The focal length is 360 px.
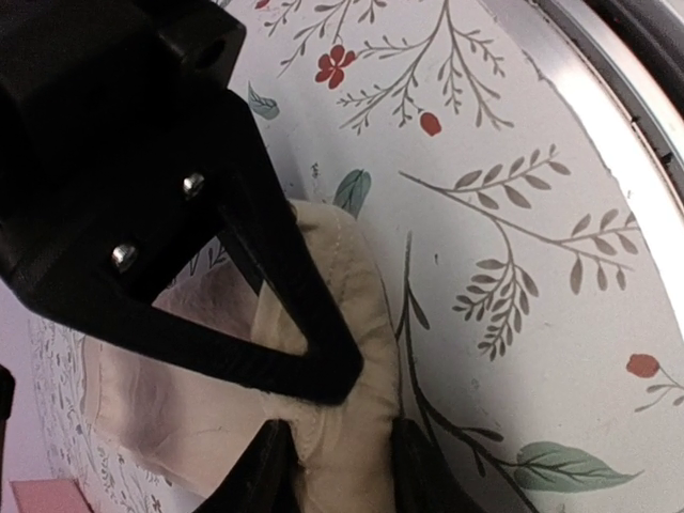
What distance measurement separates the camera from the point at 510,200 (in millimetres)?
86

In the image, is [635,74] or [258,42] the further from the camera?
[258,42]

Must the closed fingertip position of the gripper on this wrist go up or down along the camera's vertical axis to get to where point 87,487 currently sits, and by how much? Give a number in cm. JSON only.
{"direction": "down", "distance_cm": 19.5}

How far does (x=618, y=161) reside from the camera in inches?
2.76

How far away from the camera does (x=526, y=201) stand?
8.4 cm

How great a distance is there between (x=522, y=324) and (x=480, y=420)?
0.090 feet

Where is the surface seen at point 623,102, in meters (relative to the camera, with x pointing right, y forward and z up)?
(0.081, 0.076, 0.042)

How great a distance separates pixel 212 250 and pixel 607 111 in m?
0.153

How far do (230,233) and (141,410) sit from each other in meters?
0.108

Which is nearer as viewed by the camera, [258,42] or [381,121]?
[381,121]

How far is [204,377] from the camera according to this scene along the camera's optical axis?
0.130 meters

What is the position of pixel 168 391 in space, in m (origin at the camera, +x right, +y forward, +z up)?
(-0.074, 0.138, -0.061)

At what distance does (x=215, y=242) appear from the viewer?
0.153 meters

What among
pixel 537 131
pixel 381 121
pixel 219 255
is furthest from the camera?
pixel 219 255

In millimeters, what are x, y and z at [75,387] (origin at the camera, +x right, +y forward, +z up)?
(-253, 270, -131)

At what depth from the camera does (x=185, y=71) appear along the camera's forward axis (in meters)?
0.056

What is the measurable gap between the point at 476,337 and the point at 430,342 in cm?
1.3

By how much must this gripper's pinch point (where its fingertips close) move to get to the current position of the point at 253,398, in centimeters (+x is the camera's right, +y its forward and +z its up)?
(-3.0, 2.5, 0.0)

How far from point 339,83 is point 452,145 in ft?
0.167

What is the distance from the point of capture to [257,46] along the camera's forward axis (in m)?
0.154

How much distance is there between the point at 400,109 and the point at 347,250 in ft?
0.156

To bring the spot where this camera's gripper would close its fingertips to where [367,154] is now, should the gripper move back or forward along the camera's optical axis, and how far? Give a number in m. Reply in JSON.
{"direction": "forward", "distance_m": 0.019}

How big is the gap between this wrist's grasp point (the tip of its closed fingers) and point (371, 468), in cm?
1.4

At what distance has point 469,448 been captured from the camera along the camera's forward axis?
84 mm

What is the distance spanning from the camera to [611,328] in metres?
0.068

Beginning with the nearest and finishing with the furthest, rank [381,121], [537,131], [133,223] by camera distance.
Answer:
[133,223] → [537,131] → [381,121]
